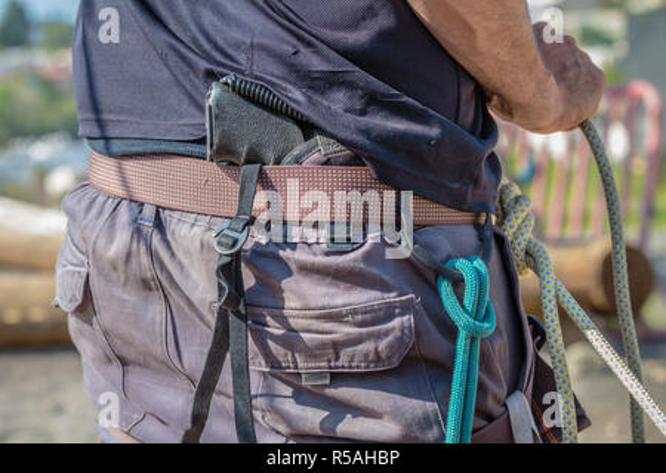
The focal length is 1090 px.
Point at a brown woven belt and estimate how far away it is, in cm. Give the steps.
Position in the image: (278, 179)
Edge pixels: (89, 173), (483, 215)
Span in the image = sqrt((483 - 89)**2 + (215 - 173)**2) = 396 px
Physical span ~ 38.9 cm
Depth = focal length * physical span / span in the image = 1090 * 38.9 / 396 = 107.1 cm
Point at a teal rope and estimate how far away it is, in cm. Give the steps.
Position in the image: (466, 342)
Edge pixels: (461, 442), (472, 256)
Span in the image = sqrt((472 - 461)**2 + (442 - 256)**2) = 186 px
Physical span ~ 17.5 cm
Depth = focal length * physical span / span in the image = 1090 * 17.5 / 186 = 102.6 cm
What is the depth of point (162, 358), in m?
1.111
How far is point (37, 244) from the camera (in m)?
2.586
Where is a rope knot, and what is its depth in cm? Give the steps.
Position in the image: (515, 222)
Edge pixels: (508, 181), (524, 274)
Span in the image = sqrt((524 - 508)**2 + (274 - 181)**2) = 94 px
Physical span ~ 10.3 cm
Depth = focal length * physical span / span in the image = 1090 * 10.3 / 94 = 119.4 cm
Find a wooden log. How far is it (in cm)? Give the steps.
Position in the image: (592, 277)
Edge pixels: (521, 280), (653, 274)
Span in the image = sqrt((653 - 521)**2 + (280 - 274)**2) = 132 px
Physical span ~ 31.0 cm
Depth = focal length * physical span / span in the image = 1090 * 31.0 / 132 = 256.0 cm
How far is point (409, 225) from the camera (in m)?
1.037
